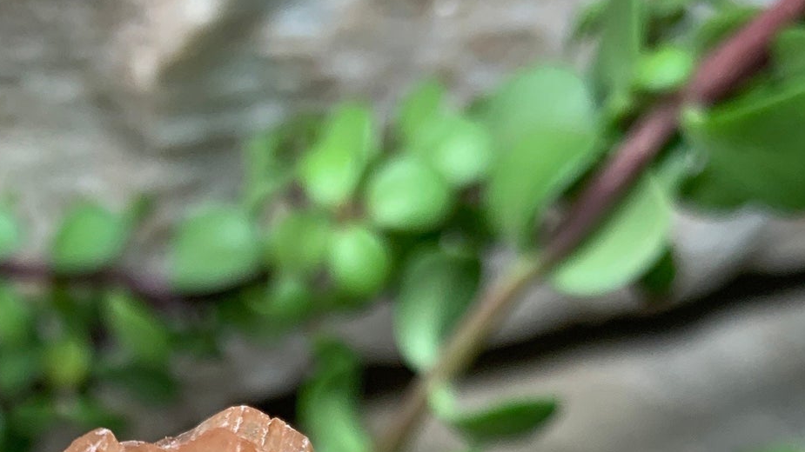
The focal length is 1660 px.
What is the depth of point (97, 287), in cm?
18.0
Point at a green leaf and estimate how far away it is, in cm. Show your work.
Location: (538, 143)
Opposite edges: (508, 235), (563, 66)
Size in the image = √((563 - 508)² + (235 - 66)²) = 178 px
Physical size ≈ 1.6 cm
Distance = focal length · physical size / size in the image = 1660 · 1.6 / 178 = 14.9 cm
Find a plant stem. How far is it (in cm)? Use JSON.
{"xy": [586, 217], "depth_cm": 15.4}
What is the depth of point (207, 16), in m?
0.19
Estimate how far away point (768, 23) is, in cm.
14.4
